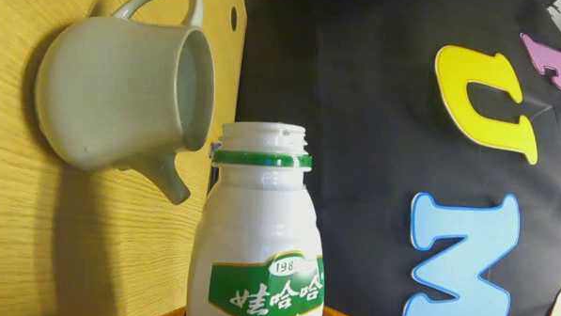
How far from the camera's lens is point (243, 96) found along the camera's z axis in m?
0.599

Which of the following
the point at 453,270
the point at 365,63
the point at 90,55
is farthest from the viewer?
the point at 365,63

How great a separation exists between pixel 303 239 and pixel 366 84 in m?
0.551

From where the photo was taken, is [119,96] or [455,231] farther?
[455,231]

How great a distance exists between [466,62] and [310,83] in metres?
0.407

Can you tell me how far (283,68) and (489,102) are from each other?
0.489 m

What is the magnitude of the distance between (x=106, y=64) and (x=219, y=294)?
0.298 feet

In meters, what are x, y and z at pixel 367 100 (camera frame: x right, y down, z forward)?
(0.174, -0.131, 0.572)

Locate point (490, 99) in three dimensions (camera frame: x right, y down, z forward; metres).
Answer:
(0.501, -0.169, 0.577)

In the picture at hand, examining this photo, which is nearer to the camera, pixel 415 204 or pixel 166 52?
pixel 166 52

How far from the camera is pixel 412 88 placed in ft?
1.895

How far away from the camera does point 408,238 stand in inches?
19.04

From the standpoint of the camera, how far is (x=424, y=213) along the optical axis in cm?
49.4

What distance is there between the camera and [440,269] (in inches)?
18.19

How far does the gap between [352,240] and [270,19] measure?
55.5cm

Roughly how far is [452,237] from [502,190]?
0.181m

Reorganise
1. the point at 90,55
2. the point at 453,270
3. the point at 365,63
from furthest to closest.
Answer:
the point at 365,63
the point at 453,270
the point at 90,55

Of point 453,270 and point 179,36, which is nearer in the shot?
point 179,36

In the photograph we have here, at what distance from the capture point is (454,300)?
446 millimetres

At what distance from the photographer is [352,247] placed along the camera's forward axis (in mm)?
487

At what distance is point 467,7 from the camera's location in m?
0.626

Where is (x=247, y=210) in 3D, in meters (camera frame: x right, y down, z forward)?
(-0.011, 0.020, 0.099)

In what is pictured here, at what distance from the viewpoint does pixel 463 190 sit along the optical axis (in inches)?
19.95
